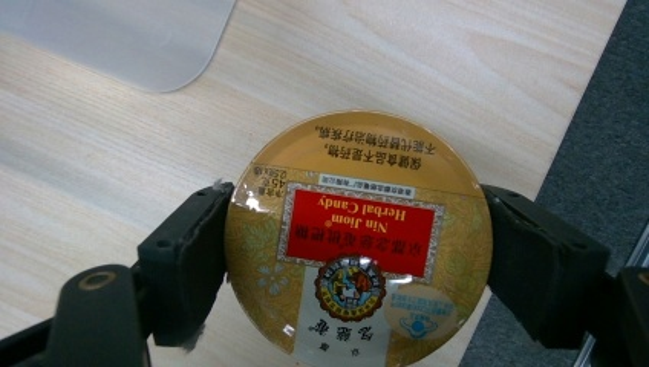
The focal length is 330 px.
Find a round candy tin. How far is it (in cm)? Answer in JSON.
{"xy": [358, 225], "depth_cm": 8.0}
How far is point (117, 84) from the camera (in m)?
0.16
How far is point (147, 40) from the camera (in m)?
0.16
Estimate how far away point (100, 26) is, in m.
0.16
